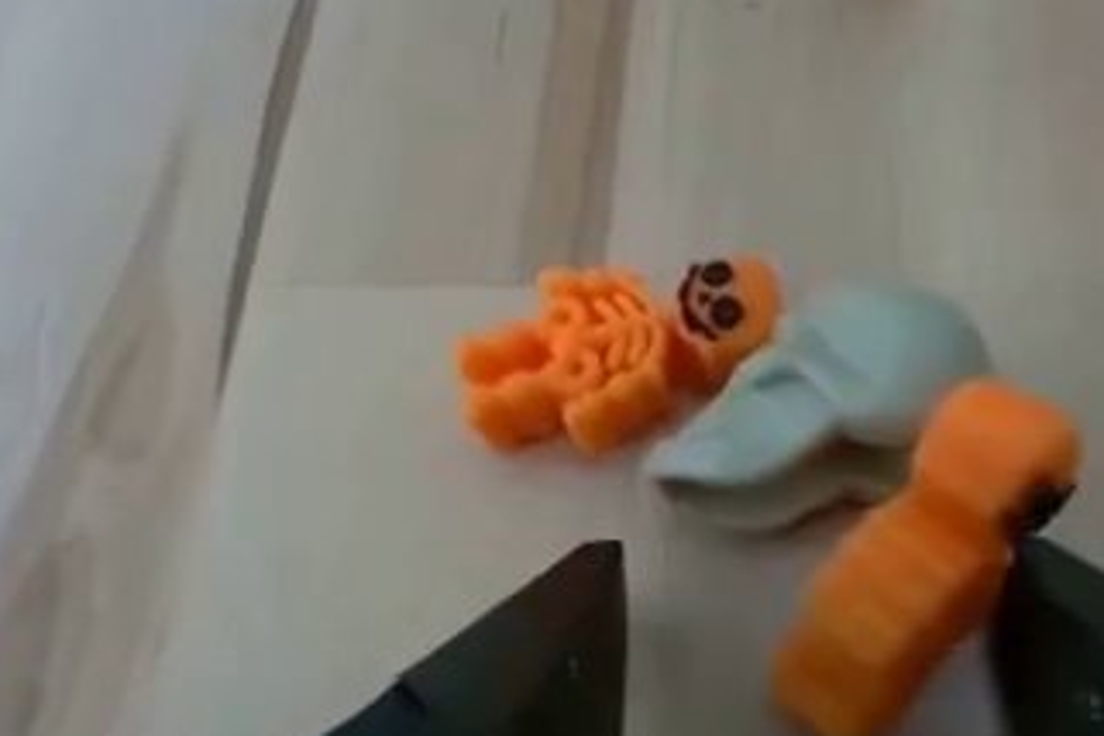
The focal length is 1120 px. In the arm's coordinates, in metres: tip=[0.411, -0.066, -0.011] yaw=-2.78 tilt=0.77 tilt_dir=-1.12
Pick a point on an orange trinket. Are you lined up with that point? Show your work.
Orange trinket: pixel (923, 558)
Spot straight below the gripper: (817, 592)
Offset right in the image ≈ 0.009 m
Offset up in the image ≈ -0.002 m
Image right, in the arm's axes = (cos(yaw), sin(yaw)) = (cos(-2.78), sin(-2.78)) = (-0.935, -0.354)
Image up, in the arm's axes = (-sin(yaw), cos(yaw)) = (0.354, -0.935)
Move = offset right × image right + offset up × image up = 0.009 × (-0.935, -0.354) + (-0.002) × (0.354, -0.935) = (-0.009, -0.001) m
Goal = tip + move = (0.411, -0.066) + (-0.009, -0.001) = (0.402, -0.067) m
Length of the move = √((-0.009)² + (-0.001)²) = 0.009 m
Lined up (within 0.02 m)? 0.009 < 0.02, so yes
